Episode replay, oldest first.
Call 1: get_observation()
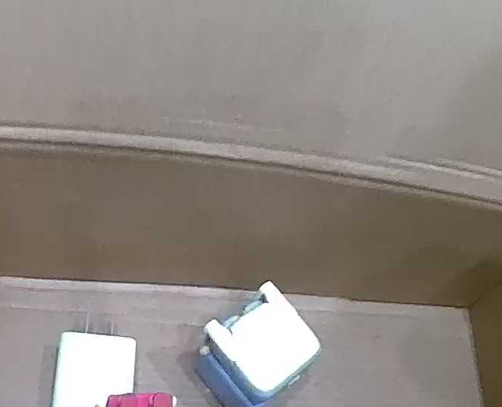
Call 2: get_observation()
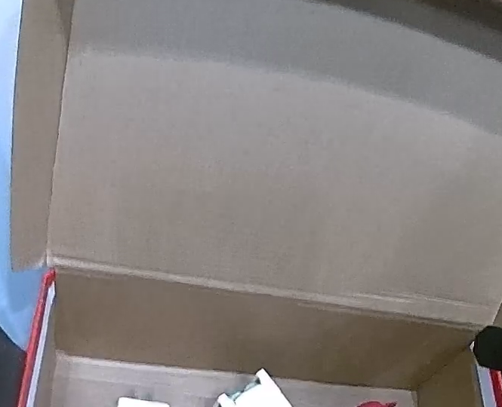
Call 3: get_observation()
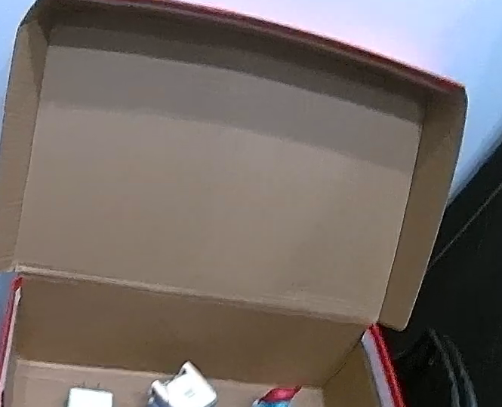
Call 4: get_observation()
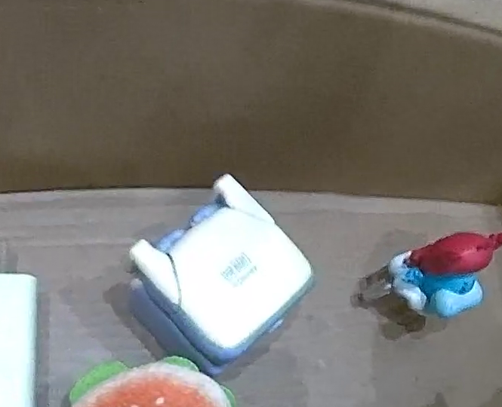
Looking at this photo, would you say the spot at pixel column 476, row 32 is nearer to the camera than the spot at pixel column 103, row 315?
Yes
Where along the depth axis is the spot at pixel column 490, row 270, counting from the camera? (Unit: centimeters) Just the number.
25.2
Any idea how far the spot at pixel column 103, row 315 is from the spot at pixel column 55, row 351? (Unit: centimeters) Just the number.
2.2
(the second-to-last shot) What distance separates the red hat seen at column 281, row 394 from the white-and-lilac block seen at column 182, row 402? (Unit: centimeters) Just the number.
8.8
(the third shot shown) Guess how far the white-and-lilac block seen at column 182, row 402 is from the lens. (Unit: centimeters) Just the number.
43.3
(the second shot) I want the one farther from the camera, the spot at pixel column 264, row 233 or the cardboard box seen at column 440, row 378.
cardboard box seen at column 440, row 378
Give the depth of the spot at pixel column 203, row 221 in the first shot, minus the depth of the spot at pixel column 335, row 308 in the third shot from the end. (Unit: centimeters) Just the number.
-10.4
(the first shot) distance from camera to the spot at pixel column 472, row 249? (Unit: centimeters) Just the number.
29.0
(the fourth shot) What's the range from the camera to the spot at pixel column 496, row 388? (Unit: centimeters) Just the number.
22.7
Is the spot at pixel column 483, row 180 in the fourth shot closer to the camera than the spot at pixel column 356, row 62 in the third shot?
Yes
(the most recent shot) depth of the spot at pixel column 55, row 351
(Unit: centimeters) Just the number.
18.1
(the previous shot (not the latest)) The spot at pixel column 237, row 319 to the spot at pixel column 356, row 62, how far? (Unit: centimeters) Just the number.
23.3
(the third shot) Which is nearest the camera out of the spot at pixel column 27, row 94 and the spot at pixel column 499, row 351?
spot at pixel column 27, row 94
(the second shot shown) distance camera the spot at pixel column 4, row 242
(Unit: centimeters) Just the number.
44.0
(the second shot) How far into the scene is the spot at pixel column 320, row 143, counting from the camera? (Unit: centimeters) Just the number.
32.5
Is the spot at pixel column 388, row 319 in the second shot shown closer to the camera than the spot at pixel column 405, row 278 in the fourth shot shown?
No
